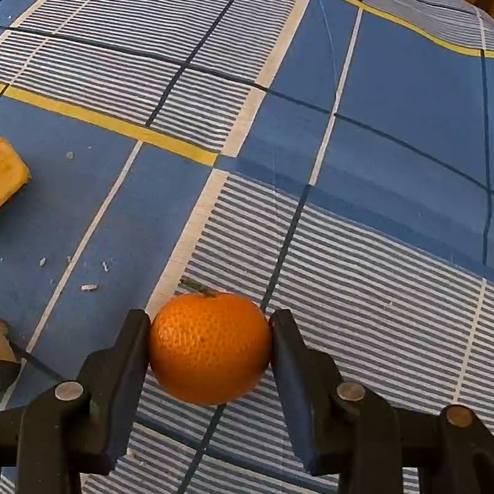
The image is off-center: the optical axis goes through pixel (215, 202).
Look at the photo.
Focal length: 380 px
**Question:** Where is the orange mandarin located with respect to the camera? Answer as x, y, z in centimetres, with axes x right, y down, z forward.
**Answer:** 0.0, 3.5, 9.9

